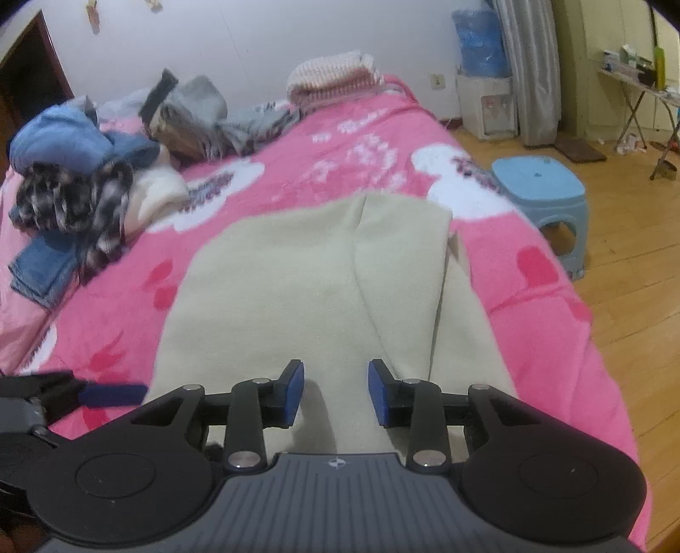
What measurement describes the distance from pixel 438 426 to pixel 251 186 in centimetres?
49.7

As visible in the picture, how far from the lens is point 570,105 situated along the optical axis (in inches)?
47.07

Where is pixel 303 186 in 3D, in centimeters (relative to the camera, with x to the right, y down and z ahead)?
(-4.6, -14.7, 42.2)

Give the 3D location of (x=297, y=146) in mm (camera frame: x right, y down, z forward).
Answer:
(-73, -275, 550)

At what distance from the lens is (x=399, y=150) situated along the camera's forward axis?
1.373 ft

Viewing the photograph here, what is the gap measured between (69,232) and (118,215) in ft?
0.393

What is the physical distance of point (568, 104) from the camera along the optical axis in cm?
120.1

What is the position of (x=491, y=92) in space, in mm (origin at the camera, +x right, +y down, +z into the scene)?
(817, -1059, 1291)

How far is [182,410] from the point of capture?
71 mm

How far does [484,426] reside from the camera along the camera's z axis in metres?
0.063

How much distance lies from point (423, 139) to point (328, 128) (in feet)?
0.726

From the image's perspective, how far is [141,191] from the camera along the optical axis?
50.3 cm

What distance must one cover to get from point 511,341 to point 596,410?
78 mm

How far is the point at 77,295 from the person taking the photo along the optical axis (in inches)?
17.29

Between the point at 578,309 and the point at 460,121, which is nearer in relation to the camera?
the point at 578,309

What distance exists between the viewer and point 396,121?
0.507 metres

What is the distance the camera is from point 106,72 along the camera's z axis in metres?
1.243

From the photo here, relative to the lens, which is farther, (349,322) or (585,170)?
(585,170)

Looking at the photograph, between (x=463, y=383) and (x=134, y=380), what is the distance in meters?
0.297

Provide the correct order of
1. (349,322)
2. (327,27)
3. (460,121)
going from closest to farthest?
(349,322) < (327,27) < (460,121)

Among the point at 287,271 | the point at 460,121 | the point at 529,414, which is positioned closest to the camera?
the point at 529,414

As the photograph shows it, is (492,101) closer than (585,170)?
No
